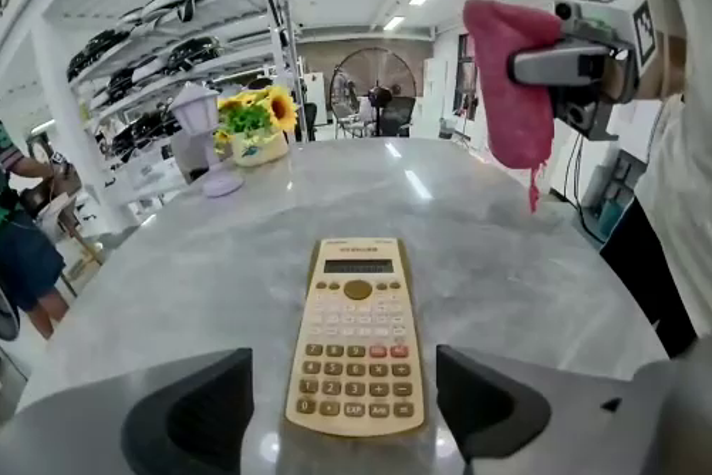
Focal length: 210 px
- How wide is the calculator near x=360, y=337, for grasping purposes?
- 7.5 centimetres.
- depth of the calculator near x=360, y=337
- 12.6 centimetres.
